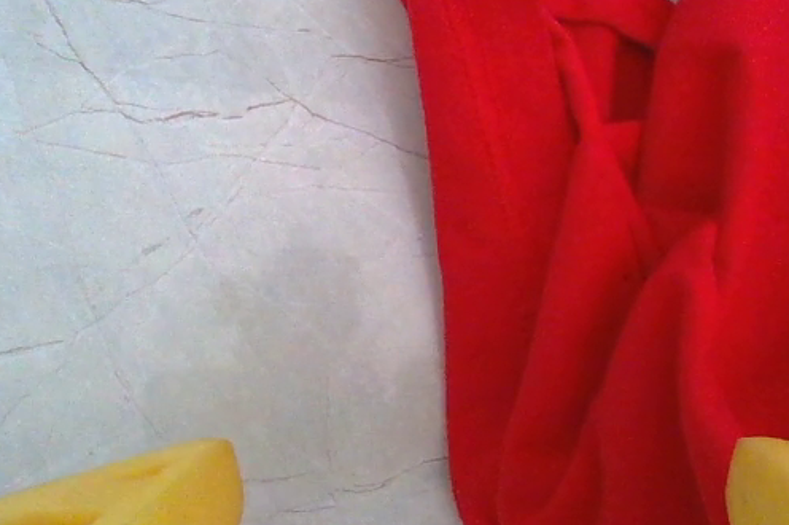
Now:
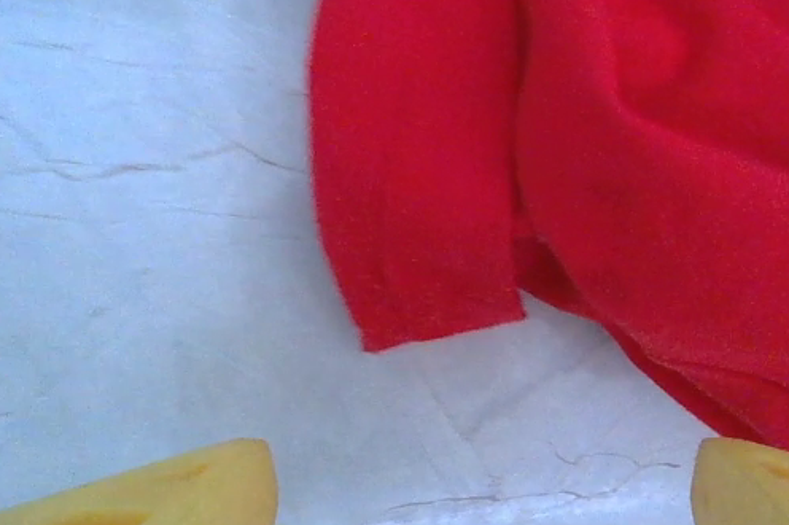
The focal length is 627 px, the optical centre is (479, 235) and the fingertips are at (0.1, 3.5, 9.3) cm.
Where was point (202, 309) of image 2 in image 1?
[249, 250]
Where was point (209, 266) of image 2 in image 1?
[258, 210]
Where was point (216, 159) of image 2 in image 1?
[268, 109]
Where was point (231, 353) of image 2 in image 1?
[274, 295]
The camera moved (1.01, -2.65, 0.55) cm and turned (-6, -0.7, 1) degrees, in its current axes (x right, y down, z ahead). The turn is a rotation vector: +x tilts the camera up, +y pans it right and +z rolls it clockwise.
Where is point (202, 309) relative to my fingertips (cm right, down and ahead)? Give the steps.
Same point in image 1: (249, 250)
Lens distortion: small
With the camera's turn undone = (249, 250) rotated by (6, 0.7, -1) degrees = (257, 188)
Disparity in y = 188 - 309 = -121 px
Pixels from centre = 188 - 235 = -47 px
Depth = (focal length · move down - pixels from centre · move ahead) / disparity = (627 · (-2.65) - (-47) · 0.55) / (-121) = (-1661.55 - (-25.85)) / (-121) = -1635.7 / (-121) = 13.5 cm
Right of the camera = (x - centre x) · depth / focal length = (202 - 479) · 13.5 / 627 = -6.0 cm
Down from the camera = (y - centre y) · depth / focal length = (309 - 235) · 13.5 / 627 = 1.6 cm
Offset = (right, down, depth) - fingertips = (-6.0, 1.6, 13.5) - (0.1, 3.5, 9.3) = (-6.1, -1.9, 4.2) cm
If I closed now, would that point be between the fingertips? no
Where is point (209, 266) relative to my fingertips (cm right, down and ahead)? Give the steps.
Same point in image 1: (258, 210)
Lens distortion: small
With the camera's turn undone = (258, 210) rotated by (6, 0.7, -1) degrees = (264, 148)
Disparity in y = 148 - 266 = -118 px
Pixels from centre = 148 - 235 = -87 px
Depth = (focal length · move down - pixels from centre · move ahead) / disparity = (627 · (-2.65) - (-87) · 0.55) / (-118) = (-1661.55 - (-47.85)) / (-118) = -1613.7 / (-118) = 13.7 cm
Right of the camera = (x - centre x) · depth / focal length = (209 - 479) · 13.7 / 627 = -5.9 cm
Down from the camera = (y - centre y) · depth / focal length = (266 - 235) · 13.7 / 627 = 0.7 cm
Offset = (right, down, depth) - fingertips = (-5.9, 0.7, 13.7) - (0.1, 3.5, 9.3) = (-6.0, -2.8, 4.4) cm
If I closed now, would that point be between the fingertips? no
